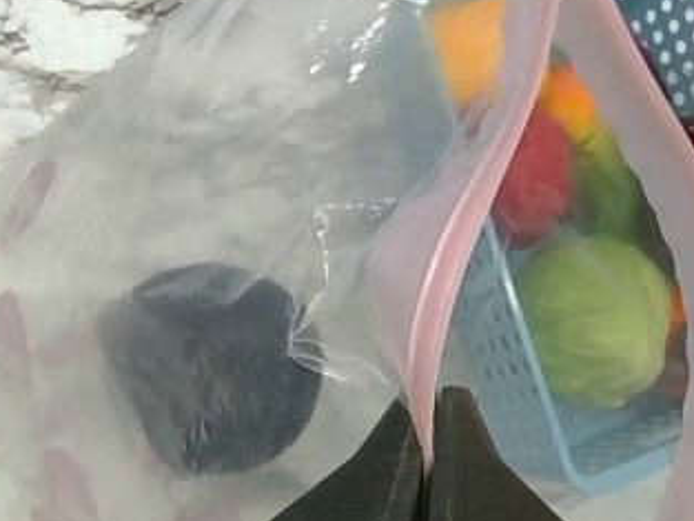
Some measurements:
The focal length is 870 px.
Is the separation between the spot at (457, 453) and the camera under 57 millimetres? Reply YES or NO.
Answer: NO
Depth estimate for the spot at (395, 475), please. Measure in mm.
Answer: roughly 101 millimetres
In this picture, how far from the camera is the spot at (482, 488) in mm?
Answer: roughly 95 millimetres
What depth would a depth sensor at the camera report for the spot at (83, 218) in mm?
Answer: roughly 242 millimetres
camera to the spot at (7, 127) longer than camera to the spot at (426, 504)? Reply YES or NO.
Answer: YES
How much distance separates the camera from the spot at (468, 444) in mm?
Answer: roughly 112 millimetres
